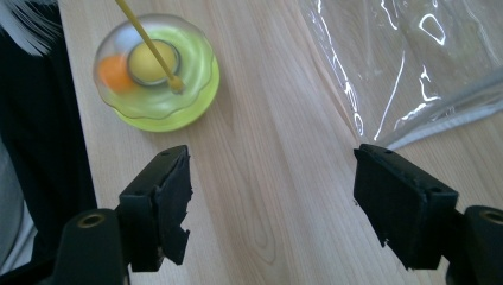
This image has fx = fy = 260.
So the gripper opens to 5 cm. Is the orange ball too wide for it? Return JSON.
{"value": false}

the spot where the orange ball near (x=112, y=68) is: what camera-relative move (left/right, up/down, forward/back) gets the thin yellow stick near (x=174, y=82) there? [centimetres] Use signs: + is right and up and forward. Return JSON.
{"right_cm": -4.6, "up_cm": 1.2, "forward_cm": 0.8}

